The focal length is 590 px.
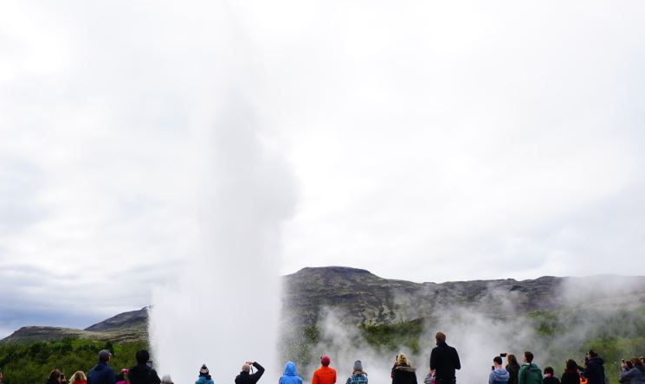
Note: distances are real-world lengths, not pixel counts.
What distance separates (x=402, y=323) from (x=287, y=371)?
182 ft

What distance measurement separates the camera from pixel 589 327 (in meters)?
62.7

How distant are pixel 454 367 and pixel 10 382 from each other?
34.3 m

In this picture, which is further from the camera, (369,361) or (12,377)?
(369,361)

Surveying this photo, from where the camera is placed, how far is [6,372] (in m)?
38.8

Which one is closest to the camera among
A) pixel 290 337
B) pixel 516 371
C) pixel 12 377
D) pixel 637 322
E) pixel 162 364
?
pixel 516 371

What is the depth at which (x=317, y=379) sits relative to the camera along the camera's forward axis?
13220mm

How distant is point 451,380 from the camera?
13209mm

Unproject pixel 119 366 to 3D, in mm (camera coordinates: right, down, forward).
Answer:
(-14455, 12404, 39992)

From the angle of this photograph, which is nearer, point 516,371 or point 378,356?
point 516,371

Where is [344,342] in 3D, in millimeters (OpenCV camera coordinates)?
(1804, 13537, 52734)

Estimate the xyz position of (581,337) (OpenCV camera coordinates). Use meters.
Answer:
(23.56, 13.51, 56.37)

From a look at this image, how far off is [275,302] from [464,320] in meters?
36.3

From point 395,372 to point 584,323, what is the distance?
192ft

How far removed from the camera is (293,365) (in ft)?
42.1

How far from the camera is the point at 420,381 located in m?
40.7

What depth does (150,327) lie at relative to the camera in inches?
1251

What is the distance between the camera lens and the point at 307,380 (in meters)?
35.5

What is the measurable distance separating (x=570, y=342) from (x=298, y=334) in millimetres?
24588

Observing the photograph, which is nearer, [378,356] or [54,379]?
[54,379]

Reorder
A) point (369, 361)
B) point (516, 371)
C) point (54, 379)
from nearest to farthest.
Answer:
point (54, 379) → point (516, 371) → point (369, 361)

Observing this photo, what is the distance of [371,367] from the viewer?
4211 cm

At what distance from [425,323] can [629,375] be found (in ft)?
149
